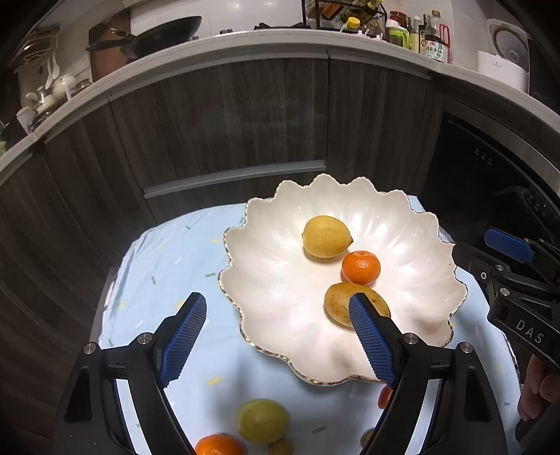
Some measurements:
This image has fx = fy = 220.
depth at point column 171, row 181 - 581 mm.
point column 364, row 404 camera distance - 155 mm.
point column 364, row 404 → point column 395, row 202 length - 269 mm.
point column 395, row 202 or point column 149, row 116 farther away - Point column 149, row 116.
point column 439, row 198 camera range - 592 mm.
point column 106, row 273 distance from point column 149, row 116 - 755 mm.
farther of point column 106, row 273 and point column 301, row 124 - Point column 106, row 273.
